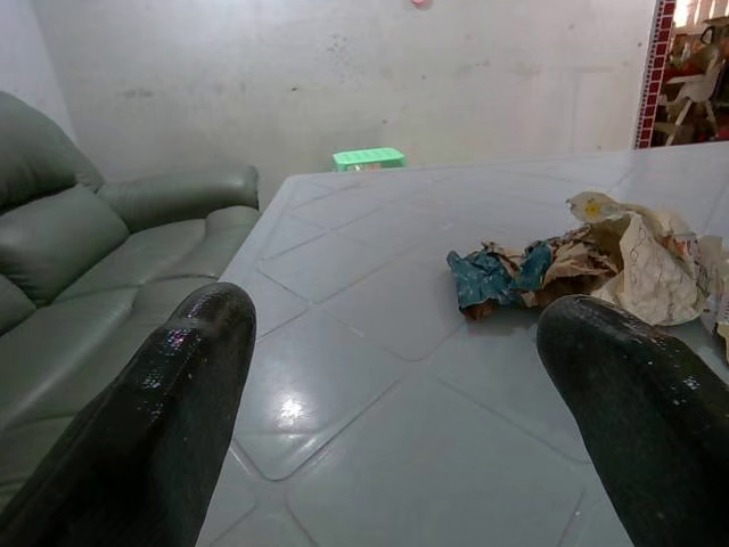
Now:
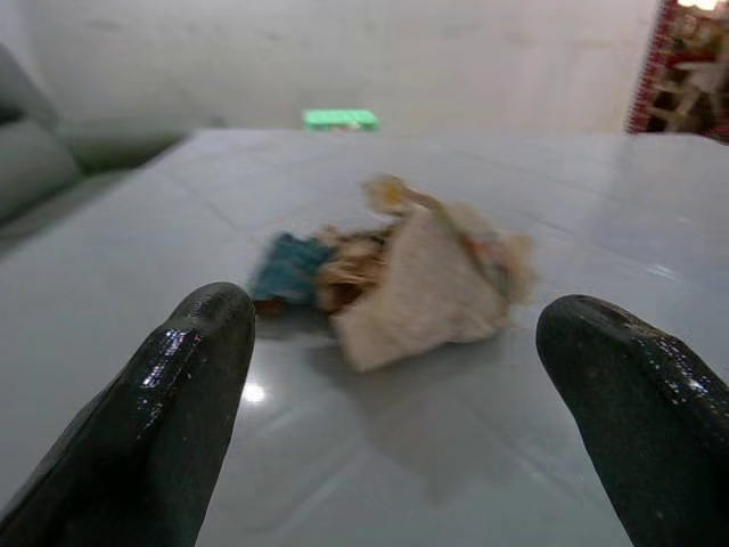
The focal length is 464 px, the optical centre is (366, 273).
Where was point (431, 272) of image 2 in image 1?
[653, 265]
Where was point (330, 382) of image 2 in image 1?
hidden
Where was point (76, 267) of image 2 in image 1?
[284, 298]
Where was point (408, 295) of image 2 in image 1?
[643, 284]
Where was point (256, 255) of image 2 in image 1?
[433, 275]
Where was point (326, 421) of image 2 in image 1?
hidden
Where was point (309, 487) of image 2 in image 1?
hidden
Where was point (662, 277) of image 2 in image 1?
out of view
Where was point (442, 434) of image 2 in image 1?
hidden
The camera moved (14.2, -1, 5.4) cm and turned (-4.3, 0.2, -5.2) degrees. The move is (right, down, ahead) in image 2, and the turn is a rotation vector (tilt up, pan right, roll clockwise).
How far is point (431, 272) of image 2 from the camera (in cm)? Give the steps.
Same point in image 1: (653, 265)
Lens distortion: small
Without the rotation = (653, 265) rotated by (4.3, -0.2, 5.2) degrees = (652, 256)
Shift in x = 652 - 431 = 221 px
Pixels from centre = 652 - 366 = 286 px
Depth = (focal length · move right - pixels from centre · move ahead) / shift = (464 · 14.2 - 286 · 5.4) / 221 = (6588.8 - 1544.4) / 221 = 5044.4 / 221 = 22.8 cm
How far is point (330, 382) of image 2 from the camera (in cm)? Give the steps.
Same point in image 1: hidden, so can't triangulate
Estimated depth ≈ 22.7 cm
